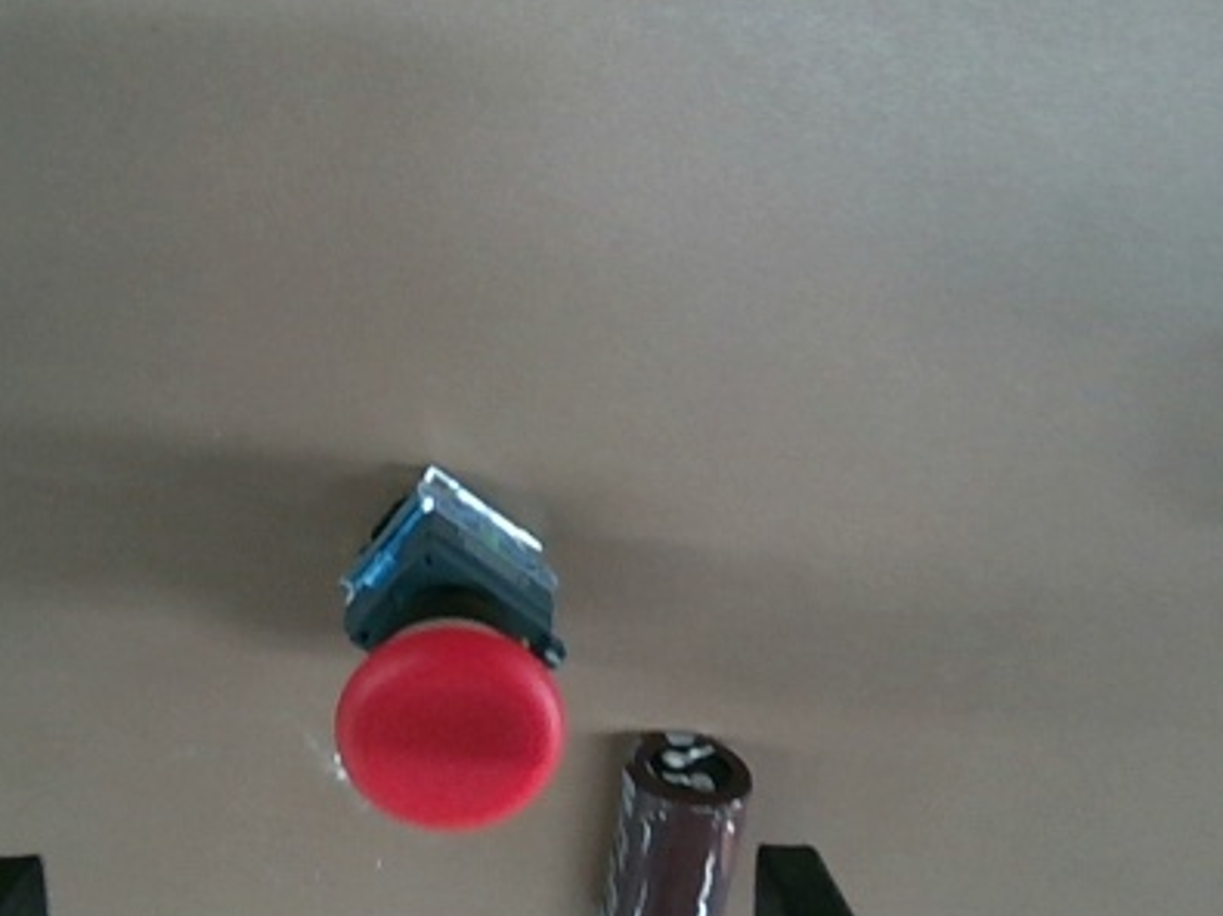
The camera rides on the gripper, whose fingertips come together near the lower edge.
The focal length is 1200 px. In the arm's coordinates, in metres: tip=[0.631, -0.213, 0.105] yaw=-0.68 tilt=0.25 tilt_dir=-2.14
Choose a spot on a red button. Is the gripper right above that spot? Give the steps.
Red button: pixel (450, 719)
Going straight down, the gripper lands at: (414, 739)
Error right in the picture ≈ 0.006 m
Error up in the picture ≈ 0.004 m
Picture right, in the arm's axes = (cos(yaw), sin(yaw)) = (cos(-0.68), sin(-0.68)) = (0.778, -0.629)
Picture up, in the arm's axes = (-sin(yaw), cos(yaw)) = (0.629, 0.778)
Move = error right · picture right + error up · picture up = 0.006 · (0.778, -0.629) + 0.004 · (0.629, 0.778) = (0.007, -0.001) m
Target = tip + move = (0.631, -0.213) + (0.007, -0.001) = (0.638, -0.214) m
Distance to move = √(0.007² + (-0.001)²) = 0.007 m
Lined up (within 0.02 m)? 0.007 < 0.02, so yes
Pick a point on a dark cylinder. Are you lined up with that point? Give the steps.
Dark cylinder: pixel (682, 796)
Going straight down, the gripper lands at: (414, 739)
Error right in the picture ≈ 0.056 m
Error up in the picture ≈ -0.052 m
Picture right, in the arm's axes = (cos(yaw), sin(yaw)) = (cos(-0.68), sin(-0.68)) = (0.778, -0.629)
Picture up, in the arm's axes = (-sin(yaw), cos(yaw)) = (0.629, 0.778)
Move = error right · picture right + error up · picture up = 0.056 · (0.778, -0.629) + (-0.052) · (0.629, 0.778) = (0.011, -0.076) m
Target = tip + move = (0.631, -0.213) + (0.011, -0.076) = (0.642, -0.289) m
Distance to move = √(0.011² + (-0.076)²) = 0.077 m
Lined up (within 0.02 m)? 0.077 ≥ 0.02, so no
